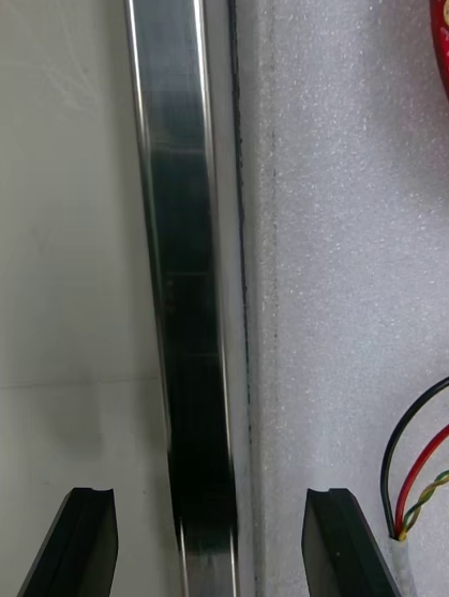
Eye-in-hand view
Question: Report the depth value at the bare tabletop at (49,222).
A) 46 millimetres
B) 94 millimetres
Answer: B

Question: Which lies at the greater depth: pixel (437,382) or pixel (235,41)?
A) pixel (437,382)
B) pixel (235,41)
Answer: A

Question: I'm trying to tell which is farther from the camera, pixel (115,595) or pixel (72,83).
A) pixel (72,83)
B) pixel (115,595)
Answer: B

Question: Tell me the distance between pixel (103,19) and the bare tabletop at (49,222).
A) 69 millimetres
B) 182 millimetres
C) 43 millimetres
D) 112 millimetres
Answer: C

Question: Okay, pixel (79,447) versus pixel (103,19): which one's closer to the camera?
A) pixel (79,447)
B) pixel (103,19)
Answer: B

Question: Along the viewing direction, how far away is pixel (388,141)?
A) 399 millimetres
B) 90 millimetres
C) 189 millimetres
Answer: B

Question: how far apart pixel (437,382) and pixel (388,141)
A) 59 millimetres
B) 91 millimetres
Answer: A

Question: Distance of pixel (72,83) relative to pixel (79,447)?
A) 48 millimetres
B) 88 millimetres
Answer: B

